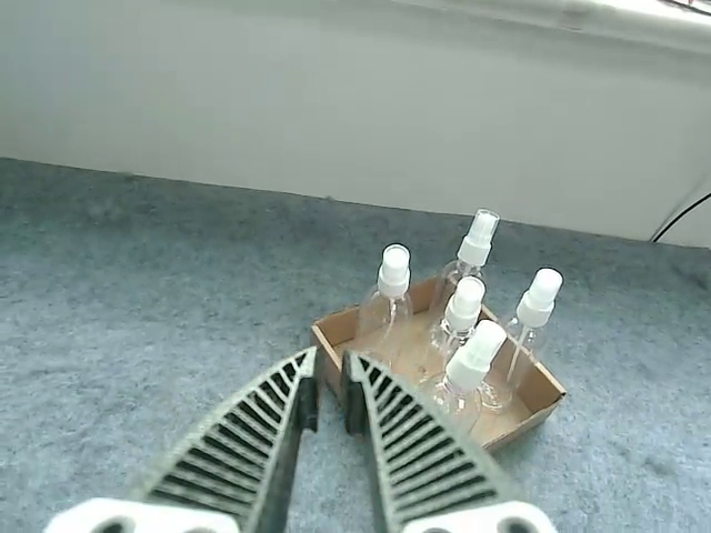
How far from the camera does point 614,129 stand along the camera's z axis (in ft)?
1.836

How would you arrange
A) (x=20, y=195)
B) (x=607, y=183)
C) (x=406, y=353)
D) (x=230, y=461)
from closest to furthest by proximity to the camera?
(x=230, y=461) → (x=406, y=353) → (x=20, y=195) → (x=607, y=183)

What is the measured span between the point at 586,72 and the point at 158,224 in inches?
18.29

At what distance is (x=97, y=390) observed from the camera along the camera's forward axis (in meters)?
0.378

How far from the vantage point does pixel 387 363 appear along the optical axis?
0.417 metres

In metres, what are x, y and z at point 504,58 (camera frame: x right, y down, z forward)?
(0.138, -0.213, 0.513)

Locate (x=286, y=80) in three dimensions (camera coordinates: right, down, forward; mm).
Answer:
(-88, -197, 530)

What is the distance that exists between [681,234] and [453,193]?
0.296m

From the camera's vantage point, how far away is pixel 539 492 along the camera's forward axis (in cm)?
36.9

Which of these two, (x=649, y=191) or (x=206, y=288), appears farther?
(x=649, y=191)

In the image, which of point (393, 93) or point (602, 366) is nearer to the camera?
point (602, 366)

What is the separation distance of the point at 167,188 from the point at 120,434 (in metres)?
0.280

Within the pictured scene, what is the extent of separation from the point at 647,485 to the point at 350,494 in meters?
0.228

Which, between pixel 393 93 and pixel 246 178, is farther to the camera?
pixel 246 178

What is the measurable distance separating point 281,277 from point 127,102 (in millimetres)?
275

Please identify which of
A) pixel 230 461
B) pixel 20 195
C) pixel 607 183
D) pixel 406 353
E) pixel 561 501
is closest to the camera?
pixel 230 461

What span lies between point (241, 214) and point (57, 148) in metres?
0.259

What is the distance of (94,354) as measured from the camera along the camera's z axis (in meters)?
0.398

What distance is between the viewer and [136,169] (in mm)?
613

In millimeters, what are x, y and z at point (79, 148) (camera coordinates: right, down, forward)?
(-343, -141, 596)

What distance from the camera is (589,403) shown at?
1.405ft

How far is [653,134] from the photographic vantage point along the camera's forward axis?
0.562 m

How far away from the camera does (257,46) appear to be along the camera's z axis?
1.666 feet
